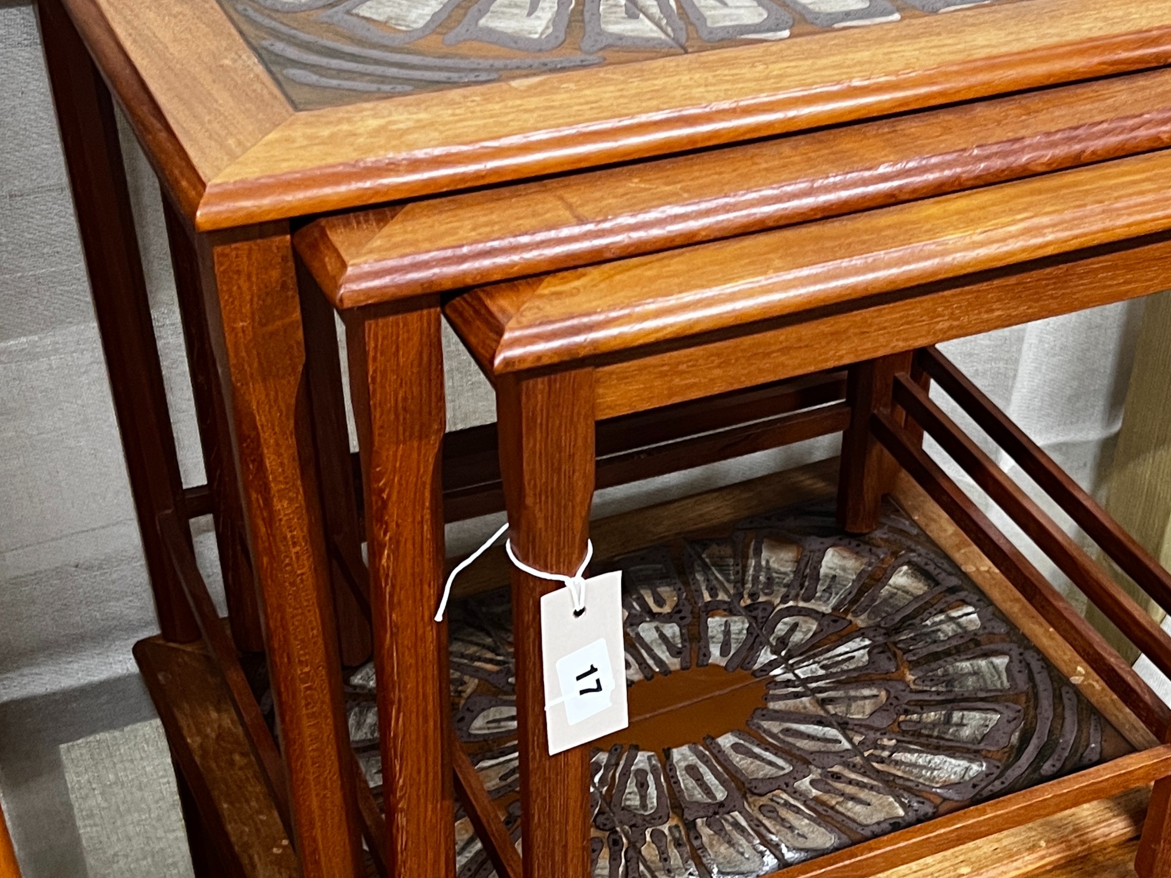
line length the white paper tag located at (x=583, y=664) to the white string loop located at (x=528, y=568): 0.051 m
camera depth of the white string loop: 1.066 m
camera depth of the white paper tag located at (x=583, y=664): 1.094 m
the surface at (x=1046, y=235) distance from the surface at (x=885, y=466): 0.540 m
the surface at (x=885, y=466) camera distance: 1.608 m
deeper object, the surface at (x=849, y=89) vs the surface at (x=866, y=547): the surface at (x=866, y=547)
